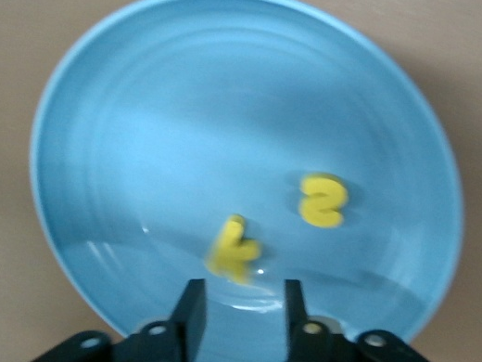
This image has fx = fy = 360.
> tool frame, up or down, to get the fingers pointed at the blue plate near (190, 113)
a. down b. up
b. up
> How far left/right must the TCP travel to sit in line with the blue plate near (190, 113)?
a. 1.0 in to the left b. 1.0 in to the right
a. 1.0 in to the left
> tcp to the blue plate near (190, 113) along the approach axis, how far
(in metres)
0.007 m
